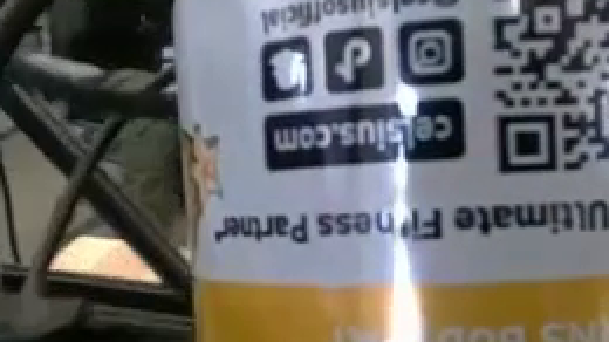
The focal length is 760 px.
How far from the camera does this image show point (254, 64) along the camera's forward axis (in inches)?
2.46

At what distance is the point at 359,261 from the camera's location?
57 mm

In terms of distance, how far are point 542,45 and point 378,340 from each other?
0.083ft

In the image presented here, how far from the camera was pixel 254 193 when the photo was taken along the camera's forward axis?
0.063 m

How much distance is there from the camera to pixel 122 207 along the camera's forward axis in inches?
23.20

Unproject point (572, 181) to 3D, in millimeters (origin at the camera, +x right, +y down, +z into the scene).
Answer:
(20, 1, 55)

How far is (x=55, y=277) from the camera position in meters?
0.690

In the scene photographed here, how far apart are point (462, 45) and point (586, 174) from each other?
0.013m

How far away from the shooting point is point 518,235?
0.055m

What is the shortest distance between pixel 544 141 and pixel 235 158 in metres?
0.025

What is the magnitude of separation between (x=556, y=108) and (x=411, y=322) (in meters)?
0.019

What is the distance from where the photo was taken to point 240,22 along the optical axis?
64 millimetres

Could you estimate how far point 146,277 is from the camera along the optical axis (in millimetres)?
710

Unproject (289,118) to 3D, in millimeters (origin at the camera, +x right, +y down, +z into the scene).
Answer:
(-1, -4, 60)

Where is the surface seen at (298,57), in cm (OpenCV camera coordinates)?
(0.0, -0.9, 6.0)

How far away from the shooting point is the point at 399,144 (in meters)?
0.056

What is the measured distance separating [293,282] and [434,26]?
0.022 metres
